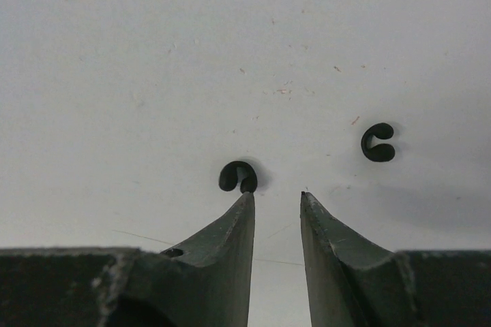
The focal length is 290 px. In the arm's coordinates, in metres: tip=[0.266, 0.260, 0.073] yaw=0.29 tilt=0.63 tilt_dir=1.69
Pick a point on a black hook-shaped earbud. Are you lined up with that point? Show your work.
Black hook-shaped earbud: at (380, 153)
Going straight down, the gripper lands at: (266, 166)
Error right in the image ~ 0.078 m
Error up in the image ~ 0.009 m
Image right, in the arm's axes = (cos(yaw), sin(yaw)) = (cos(0.29), sin(0.29)) = (0.958, 0.286)
Image up, in the arm's axes = (-sin(yaw), cos(yaw)) = (-0.286, 0.958)
Move = error right * image right + error up * image up = 0.078 * (0.958, 0.286) + 0.009 * (-0.286, 0.958) = (0.072, 0.031) m
New position = tip + move = (0.266, 0.260) + (0.072, 0.031) = (0.338, 0.291) m
Distance to move = sqrt(0.072**2 + 0.031**2) = 0.078 m
Lined up (within 0.02 m)? 0.078 >= 0.02, so no
